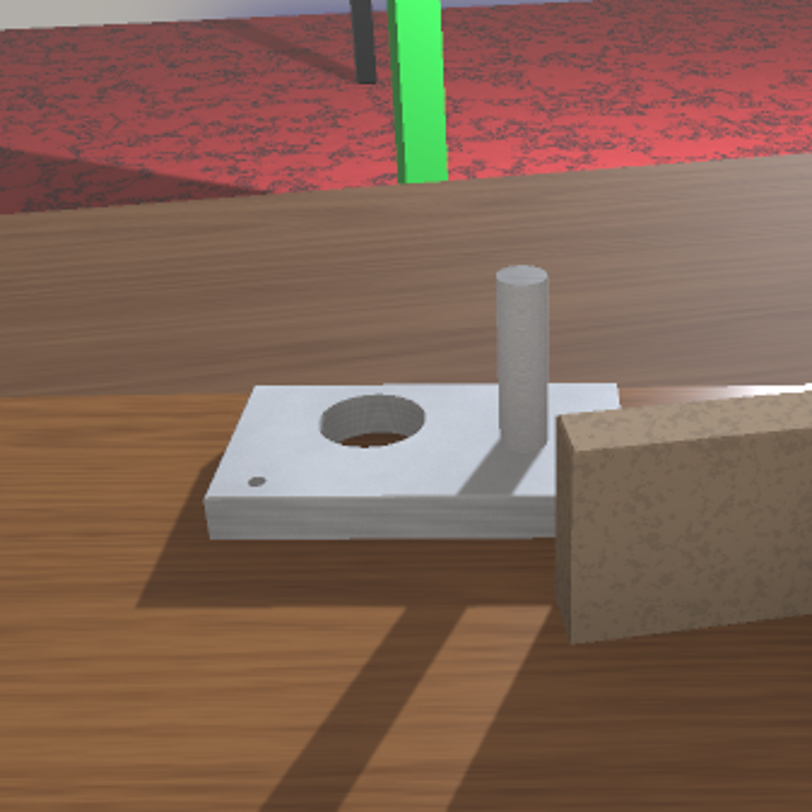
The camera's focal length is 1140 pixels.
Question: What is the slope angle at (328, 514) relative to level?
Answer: approx. 90°

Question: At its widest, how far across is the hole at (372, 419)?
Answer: approx. 3.4 cm

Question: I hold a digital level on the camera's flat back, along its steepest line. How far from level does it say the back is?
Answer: approx. 61°

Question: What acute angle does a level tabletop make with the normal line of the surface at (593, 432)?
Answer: approx. 90°

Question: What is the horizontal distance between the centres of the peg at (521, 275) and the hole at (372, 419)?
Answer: approx. 4.9 cm

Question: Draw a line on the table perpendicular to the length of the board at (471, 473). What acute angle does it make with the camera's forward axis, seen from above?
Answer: approx. 5°

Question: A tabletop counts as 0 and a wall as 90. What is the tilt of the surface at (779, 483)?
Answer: approx. 90°

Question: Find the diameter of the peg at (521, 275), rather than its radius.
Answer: approx. 1.5 cm

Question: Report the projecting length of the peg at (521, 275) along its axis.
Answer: approx. 5.4 cm

